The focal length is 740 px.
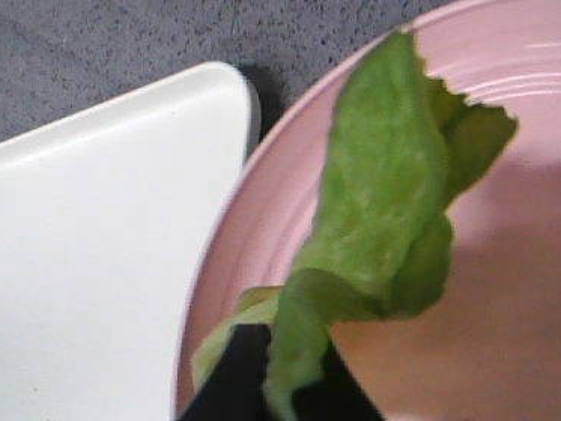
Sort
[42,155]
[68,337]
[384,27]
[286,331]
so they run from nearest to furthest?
[286,331], [384,27], [68,337], [42,155]

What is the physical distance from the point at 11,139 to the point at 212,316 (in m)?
0.240

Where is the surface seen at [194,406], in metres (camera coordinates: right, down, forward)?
(-0.010, 0.024, 0.090)

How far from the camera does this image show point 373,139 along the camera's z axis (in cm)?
11.8

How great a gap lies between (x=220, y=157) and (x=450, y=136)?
18.2cm

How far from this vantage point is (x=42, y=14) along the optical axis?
0.493m

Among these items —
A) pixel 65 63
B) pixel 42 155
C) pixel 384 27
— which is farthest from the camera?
pixel 65 63

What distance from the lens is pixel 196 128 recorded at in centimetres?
32.1

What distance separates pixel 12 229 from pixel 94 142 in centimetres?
7.4

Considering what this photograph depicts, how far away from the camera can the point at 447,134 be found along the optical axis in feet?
0.422

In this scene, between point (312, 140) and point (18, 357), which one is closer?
point (312, 140)

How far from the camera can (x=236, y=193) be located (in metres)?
0.251

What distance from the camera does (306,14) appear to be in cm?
30.9

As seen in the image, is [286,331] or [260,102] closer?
[286,331]

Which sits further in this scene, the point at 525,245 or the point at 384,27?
the point at 384,27

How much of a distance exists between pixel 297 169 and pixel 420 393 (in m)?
0.083

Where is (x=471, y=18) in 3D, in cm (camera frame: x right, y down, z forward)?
(5.5, -5.5, 21.5)

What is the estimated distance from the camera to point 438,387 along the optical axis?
0.205 m

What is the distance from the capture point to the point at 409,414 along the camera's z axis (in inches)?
8.20

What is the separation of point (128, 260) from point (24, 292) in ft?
0.275

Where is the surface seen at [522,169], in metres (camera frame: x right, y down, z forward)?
(0.068, -0.012, 0.209)

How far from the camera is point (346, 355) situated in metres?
0.228

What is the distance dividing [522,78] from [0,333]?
11.23 inches
